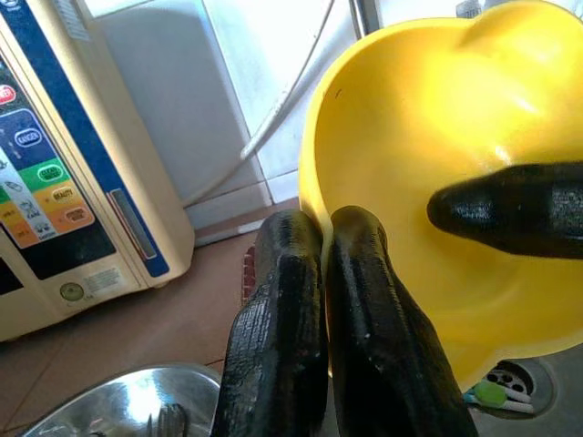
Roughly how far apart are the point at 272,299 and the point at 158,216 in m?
0.288

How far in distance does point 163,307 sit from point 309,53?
12.48 inches

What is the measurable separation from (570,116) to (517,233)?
0.060m

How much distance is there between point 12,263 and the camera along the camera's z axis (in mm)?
306

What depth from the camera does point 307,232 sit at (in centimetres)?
9.0

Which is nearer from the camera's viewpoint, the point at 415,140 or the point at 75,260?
the point at 415,140

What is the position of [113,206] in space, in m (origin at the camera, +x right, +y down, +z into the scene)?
(-0.154, -0.010, 0.308)

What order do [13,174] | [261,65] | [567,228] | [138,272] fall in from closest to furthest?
[567,228] < [13,174] < [138,272] < [261,65]

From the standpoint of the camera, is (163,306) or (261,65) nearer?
(163,306)

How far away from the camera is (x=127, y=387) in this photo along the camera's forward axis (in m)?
0.223

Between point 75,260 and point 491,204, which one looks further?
point 75,260

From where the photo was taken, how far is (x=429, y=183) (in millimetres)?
164

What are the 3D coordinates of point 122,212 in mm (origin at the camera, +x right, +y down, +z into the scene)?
(-148, -5, 312)

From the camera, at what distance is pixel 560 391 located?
332mm

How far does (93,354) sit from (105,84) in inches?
8.97

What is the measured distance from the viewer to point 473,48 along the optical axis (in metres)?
0.148

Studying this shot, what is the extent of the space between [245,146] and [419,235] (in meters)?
0.349

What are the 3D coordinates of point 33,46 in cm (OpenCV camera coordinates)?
(-18.7, -12.2, 26.0)

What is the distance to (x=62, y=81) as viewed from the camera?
0.888 ft

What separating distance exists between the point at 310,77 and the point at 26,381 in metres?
0.419

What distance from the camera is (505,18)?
5.47 inches

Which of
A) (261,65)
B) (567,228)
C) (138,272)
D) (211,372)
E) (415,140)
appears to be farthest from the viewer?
(261,65)

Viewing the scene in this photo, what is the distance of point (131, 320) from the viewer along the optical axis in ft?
1.109
